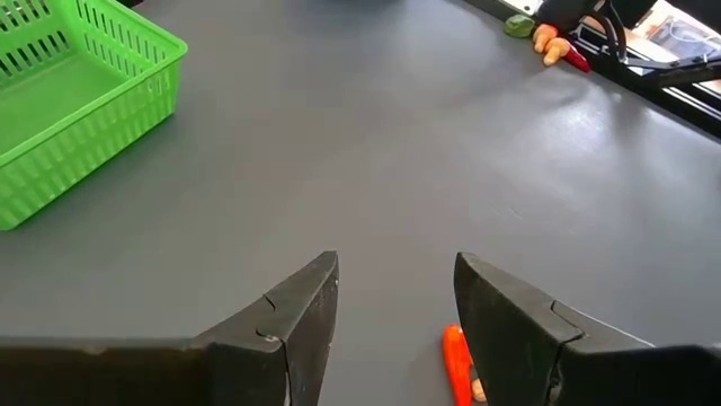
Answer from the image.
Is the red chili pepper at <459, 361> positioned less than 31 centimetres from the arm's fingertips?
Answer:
yes
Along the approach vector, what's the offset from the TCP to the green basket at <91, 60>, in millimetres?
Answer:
194 millimetres
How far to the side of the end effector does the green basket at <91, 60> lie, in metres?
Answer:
0.215 metres left
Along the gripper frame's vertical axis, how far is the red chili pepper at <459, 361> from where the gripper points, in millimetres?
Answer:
107 millimetres down
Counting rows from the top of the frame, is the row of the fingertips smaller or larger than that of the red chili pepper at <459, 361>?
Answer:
smaller
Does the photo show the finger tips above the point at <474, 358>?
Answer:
yes
